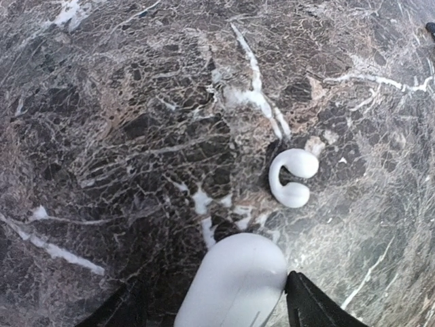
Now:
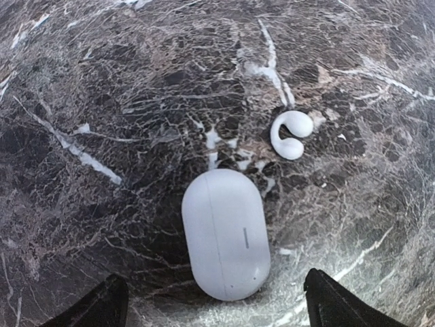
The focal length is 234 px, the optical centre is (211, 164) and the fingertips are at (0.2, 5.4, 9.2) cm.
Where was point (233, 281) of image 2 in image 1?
out of view
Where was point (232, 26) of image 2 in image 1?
[200, 38]
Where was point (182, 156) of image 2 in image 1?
[169, 230]
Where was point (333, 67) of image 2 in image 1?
[324, 75]
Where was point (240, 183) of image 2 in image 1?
[259, 254]
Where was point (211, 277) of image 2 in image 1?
out of view
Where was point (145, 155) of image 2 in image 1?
[124, 237]
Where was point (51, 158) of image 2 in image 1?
[14, 253]
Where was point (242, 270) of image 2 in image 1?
out of view
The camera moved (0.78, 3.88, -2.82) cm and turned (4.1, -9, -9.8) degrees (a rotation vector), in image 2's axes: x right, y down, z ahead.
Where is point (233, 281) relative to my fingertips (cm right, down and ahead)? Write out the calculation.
In image 1: out of view, so can't triangulate
Estimated depth: about 9.9 cm
Right of the camera: about 1.0 cm
Down from the camera: about 5.4 cm
From the fingertips = (right, down, depth) - fingertips = (1.0, 5.4, 9.9) - (0.2, 5.4, 9.2) = (0.8, 0.0, 0.7) cm
Between the fingers? maybe
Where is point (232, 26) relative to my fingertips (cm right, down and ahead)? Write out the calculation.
In image 1: (200, 38)
Lens distortion: too large to triangulate
Estimated depth: about 14.2 cm
Right of the camera: about 1.4 cm
Down from the camera: about -9.5 cm
From the fingertips = (right, down, depth) - fingertips = (1.4, -9.5, 14.2) - (0.2, 5.4, 9.2) = (1.2, -14.9, 5.0) cm
Between the fingers? no
